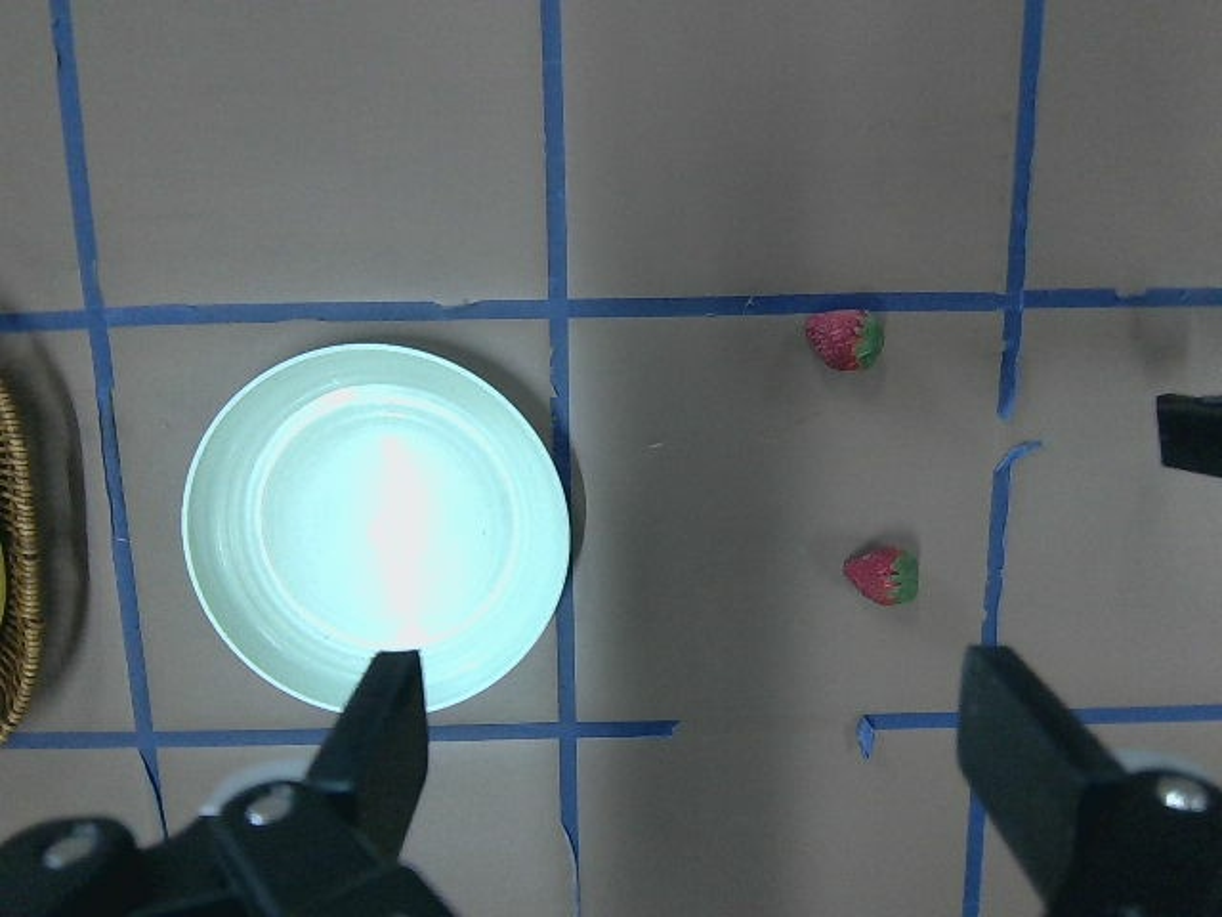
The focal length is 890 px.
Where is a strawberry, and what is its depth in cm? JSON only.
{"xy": [846, 335], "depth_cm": 43.7}
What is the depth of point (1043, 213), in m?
0.457
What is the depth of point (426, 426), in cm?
46.5
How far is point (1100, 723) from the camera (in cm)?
51.3
